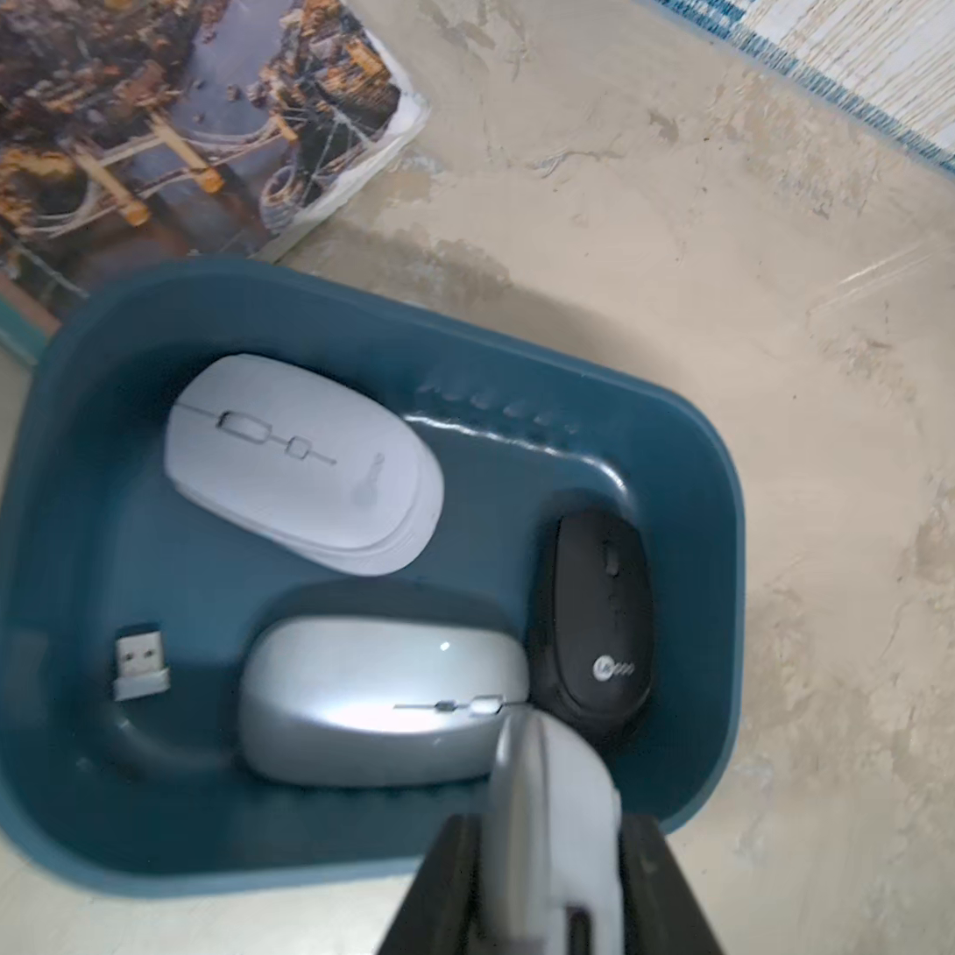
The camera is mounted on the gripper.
the white mouse located at (292, 454) width across ... 2.2 inches
distance between the white mouse located at (292, 454) and the black mouse located at (590, 629) ... 5.3 inches
